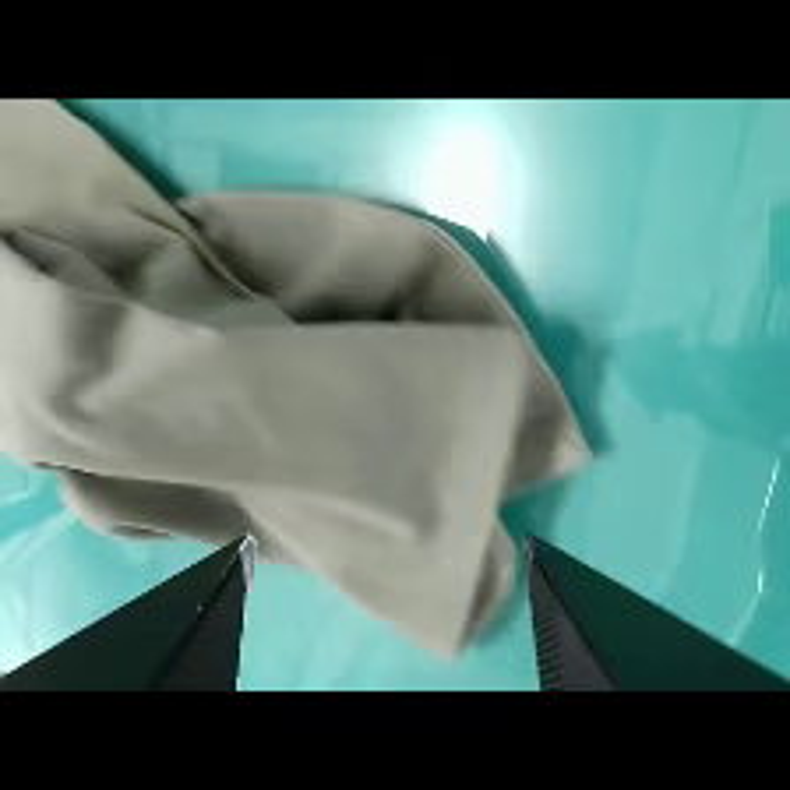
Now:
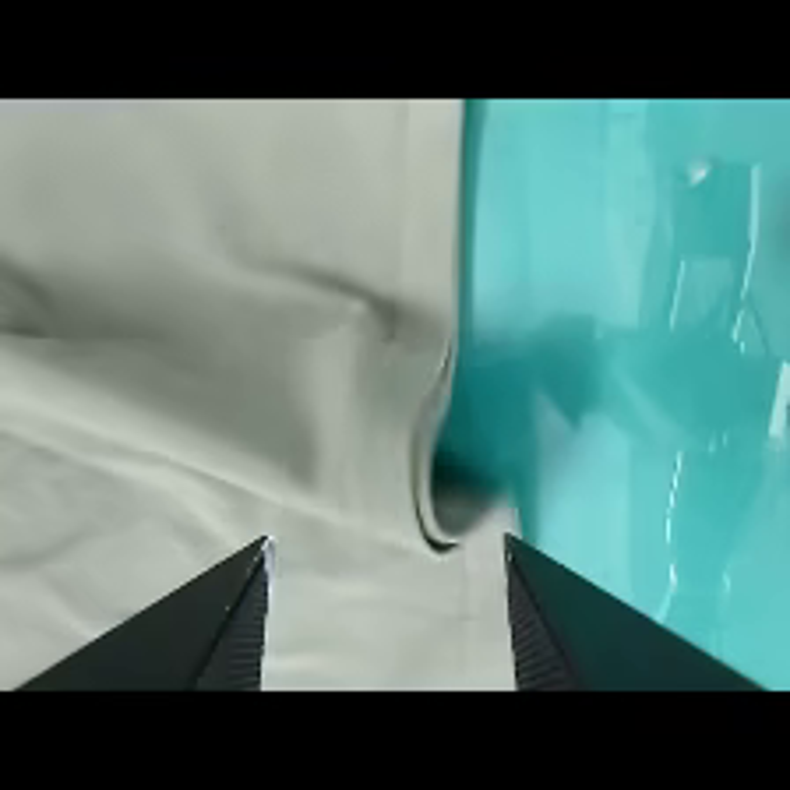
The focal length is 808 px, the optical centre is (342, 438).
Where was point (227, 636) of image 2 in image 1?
on the gripper
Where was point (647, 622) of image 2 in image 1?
on the gripper
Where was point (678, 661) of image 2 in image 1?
on the gripper
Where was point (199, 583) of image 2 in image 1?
on the gripper
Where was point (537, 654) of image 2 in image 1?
on the gripper
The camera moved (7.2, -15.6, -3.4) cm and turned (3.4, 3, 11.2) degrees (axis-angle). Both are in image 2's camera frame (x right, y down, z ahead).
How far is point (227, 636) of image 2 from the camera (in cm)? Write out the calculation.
Match in image 1: it moves with the camera, so can't triangulate
Depth by eye ≈ 13.4 cm
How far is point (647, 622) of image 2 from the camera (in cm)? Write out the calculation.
Match in image 1: it moves with the camera, so can't triangulate
Depth by eye ≈ 12.8 cm
